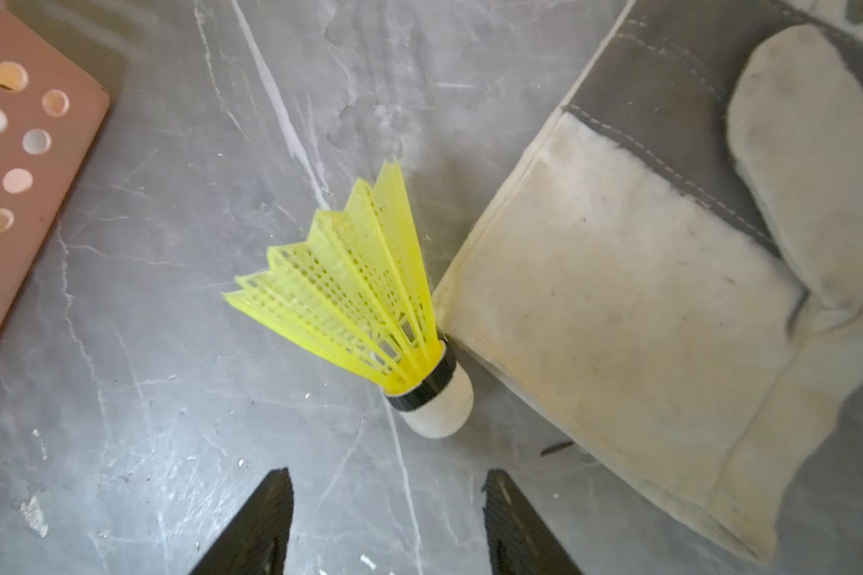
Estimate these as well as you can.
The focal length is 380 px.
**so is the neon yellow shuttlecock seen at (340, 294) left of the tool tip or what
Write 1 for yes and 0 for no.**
1

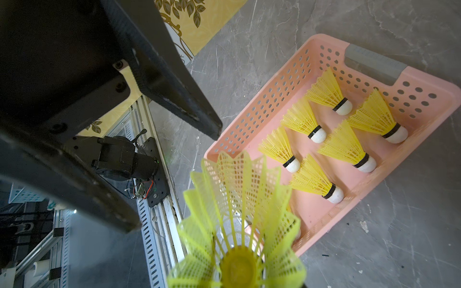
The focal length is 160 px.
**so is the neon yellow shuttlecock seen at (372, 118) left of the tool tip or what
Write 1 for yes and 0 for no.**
0

